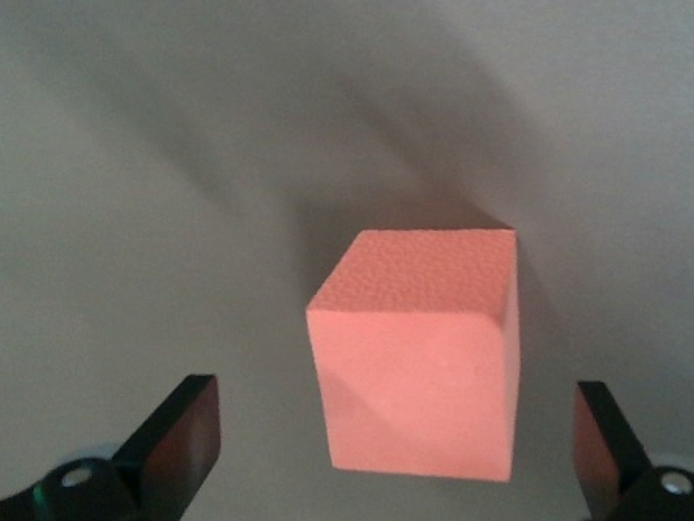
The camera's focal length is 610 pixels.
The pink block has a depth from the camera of 174 mm.
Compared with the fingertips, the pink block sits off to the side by 3 mm right.
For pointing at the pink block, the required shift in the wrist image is up.
